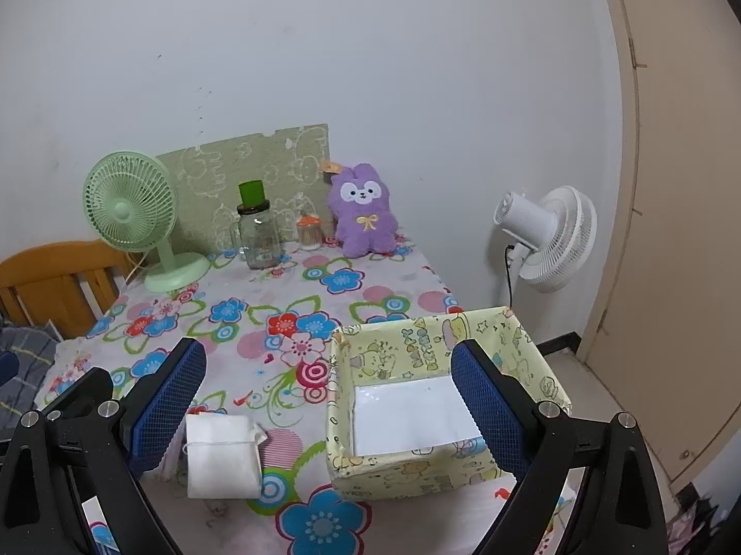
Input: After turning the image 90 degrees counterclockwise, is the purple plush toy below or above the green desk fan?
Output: above
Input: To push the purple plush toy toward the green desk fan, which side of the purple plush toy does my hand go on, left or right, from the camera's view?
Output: right
